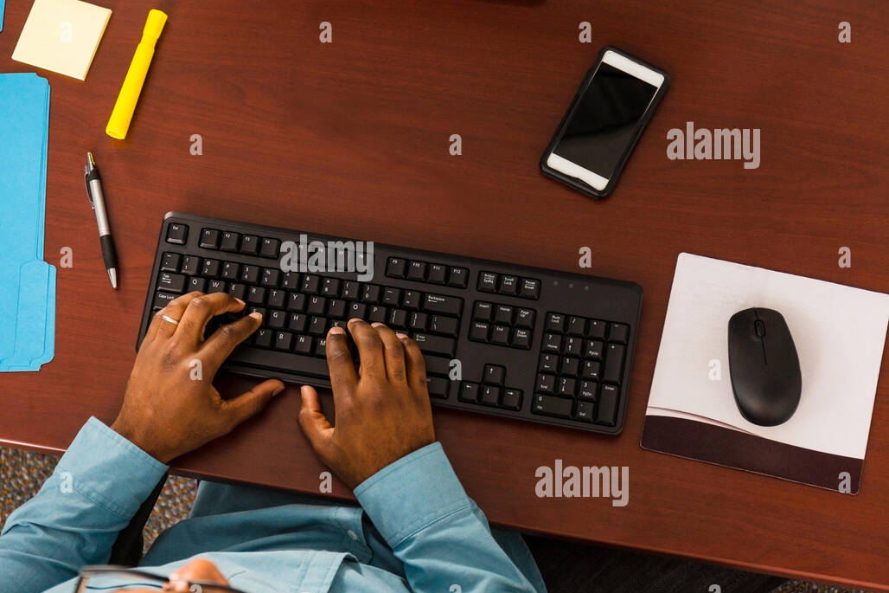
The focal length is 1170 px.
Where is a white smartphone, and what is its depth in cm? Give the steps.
Pixel: (604, 123)
Opposite edges: (567, 184), (640, 61)
Size in the image = √((640 − 567)² + (184 − 61)²) = 143 px
Physical size ≈ 12.8 cm
Distance = focal length × physical size ÷ size in the image = 1170 × 12.8 ÷ 143 = 104.7 cm
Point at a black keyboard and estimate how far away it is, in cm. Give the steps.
Pixel: (428, 303)
Opposite edges: (158, 262), (630, 366)
Size in the image = √((630 − 158)² + (366 − 262)²) = 483 px
Physical size ≈ 42.0 cm
Distance = focal length × physical size ÷ size in the image = 1170 × 42.0 ÷ 483 = 101.7 cm
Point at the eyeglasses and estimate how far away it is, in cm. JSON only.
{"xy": [195, 591], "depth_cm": 82.8}
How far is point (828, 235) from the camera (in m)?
1.025
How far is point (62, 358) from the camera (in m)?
1.044
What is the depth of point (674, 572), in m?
1.119
